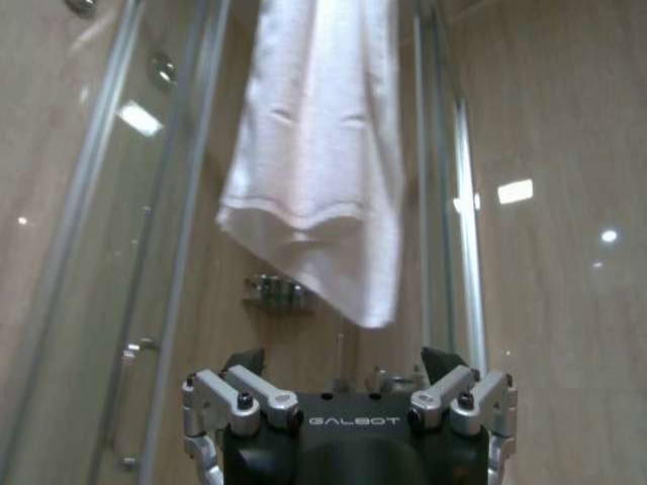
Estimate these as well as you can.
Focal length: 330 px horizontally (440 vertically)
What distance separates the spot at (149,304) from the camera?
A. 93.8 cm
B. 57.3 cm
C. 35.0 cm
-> B. 57.3 cm
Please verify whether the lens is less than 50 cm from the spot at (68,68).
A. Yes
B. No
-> B. No
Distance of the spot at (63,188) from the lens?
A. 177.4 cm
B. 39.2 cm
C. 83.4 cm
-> C. 83.4 cm
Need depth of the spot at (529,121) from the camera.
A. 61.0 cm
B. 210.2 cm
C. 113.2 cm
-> C. 113.2 cm
